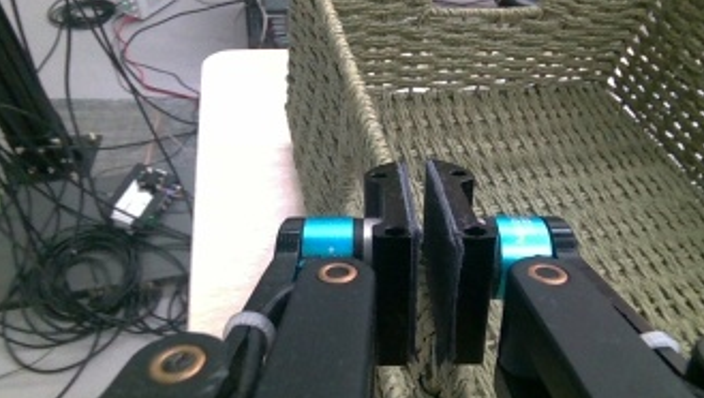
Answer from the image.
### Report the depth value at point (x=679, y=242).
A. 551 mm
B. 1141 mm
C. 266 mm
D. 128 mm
C. 266 mm

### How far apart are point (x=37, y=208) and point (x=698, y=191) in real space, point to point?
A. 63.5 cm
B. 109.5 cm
B. 109.5 cm

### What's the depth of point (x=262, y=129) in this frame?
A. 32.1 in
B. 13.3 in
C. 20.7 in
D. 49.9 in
B. 13.3 in

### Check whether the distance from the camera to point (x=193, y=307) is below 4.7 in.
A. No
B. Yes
A. No

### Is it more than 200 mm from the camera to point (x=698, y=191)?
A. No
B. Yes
B. Yes

